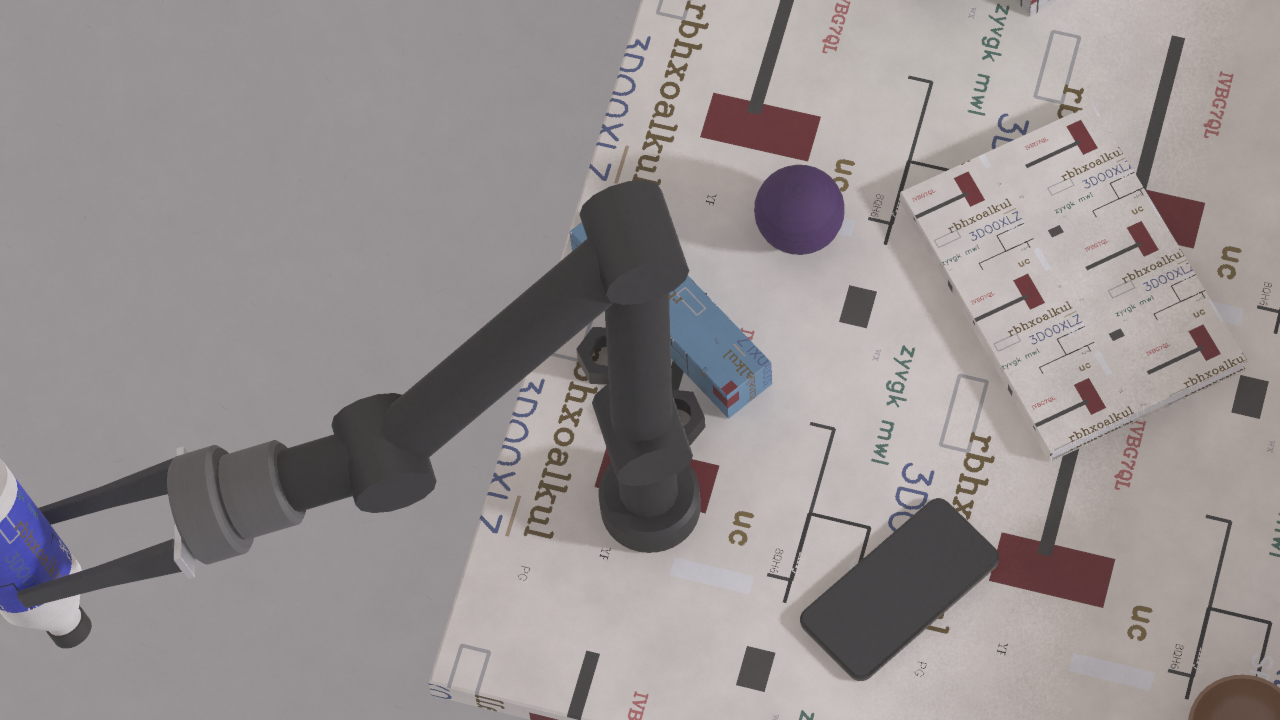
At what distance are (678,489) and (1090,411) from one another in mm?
316

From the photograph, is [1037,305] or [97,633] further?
[97,633]

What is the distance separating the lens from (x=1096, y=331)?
357.1 centimetres

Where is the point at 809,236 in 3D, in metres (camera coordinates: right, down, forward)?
(0.128, -0.093, 3.579)

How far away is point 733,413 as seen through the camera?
3571mm

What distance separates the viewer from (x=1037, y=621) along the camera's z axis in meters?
3.495

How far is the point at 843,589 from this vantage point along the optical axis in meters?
3.503

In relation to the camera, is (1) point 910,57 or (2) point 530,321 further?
(1) point 910,57

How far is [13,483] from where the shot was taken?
3.238m

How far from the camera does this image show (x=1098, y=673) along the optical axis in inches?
136.83

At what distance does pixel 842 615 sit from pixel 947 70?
1.529ft

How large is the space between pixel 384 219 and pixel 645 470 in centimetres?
102.5

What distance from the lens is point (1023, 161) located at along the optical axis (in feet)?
11.920

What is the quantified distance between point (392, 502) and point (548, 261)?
1.136 metres

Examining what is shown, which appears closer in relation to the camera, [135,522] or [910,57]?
[910,57]

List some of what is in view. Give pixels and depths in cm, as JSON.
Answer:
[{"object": "phone", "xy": [899, 589], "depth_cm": 350.1}, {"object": "ball", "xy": [799, 209], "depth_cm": 357.0}]

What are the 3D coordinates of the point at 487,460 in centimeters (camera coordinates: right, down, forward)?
(-13.8, 9.1, 426.8)

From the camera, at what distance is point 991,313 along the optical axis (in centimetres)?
358.1
